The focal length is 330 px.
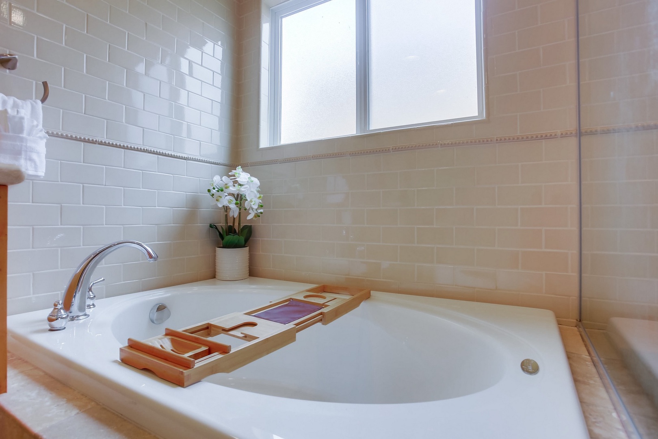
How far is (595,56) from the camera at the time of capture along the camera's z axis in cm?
115

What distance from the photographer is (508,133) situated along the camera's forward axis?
140 centimetres

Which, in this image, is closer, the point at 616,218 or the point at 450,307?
the point at 616,218

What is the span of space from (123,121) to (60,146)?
0.98ft

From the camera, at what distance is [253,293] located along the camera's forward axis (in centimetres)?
169

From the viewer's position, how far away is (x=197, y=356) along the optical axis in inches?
32.9

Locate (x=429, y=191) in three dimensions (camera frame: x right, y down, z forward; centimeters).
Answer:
(47, -13, 155)

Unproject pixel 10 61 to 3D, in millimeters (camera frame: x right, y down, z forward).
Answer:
(-1150, -570, 1193)

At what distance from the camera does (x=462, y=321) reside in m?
1.20

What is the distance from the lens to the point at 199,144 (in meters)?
1.94

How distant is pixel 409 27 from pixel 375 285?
4.52ft

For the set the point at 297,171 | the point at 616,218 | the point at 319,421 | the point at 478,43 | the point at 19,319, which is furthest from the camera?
the point at 297,171

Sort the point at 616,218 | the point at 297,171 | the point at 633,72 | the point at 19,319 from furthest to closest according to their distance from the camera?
the point at 297,171, the point at 19,319, the point at 616,218, the point at 633,72

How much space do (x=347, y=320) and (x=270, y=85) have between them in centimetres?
162

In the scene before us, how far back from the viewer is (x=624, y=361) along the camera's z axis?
77cm

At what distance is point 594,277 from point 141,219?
6.40ft

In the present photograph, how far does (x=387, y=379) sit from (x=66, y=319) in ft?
3.77

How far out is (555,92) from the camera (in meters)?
1.33

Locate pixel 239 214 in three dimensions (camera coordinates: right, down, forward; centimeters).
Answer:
(-56, -3, 207)

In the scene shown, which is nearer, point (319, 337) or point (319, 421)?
point (319, 421)

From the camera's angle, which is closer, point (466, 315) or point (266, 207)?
point (466, 315)

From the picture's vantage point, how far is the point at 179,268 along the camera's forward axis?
1.84 metres

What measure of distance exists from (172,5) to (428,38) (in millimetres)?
1376
